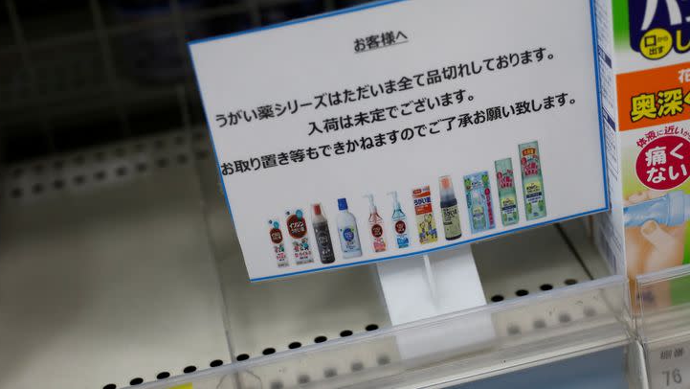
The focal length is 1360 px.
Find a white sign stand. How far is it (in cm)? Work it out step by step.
Position in the image: (434, 300)
Edges: (401, 259), (471, 345)
Size in the image = sqrt((471 - 401)^2 + (345 - 259)^2) = 111 px
Real size: about 5.5 cm
Distance from the camera = focal length * real size / size in the image = 1360 * 5.5 / 111 = 67.4 cm
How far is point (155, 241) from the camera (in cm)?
78.6
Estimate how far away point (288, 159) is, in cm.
63.4
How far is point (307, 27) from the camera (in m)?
0.61
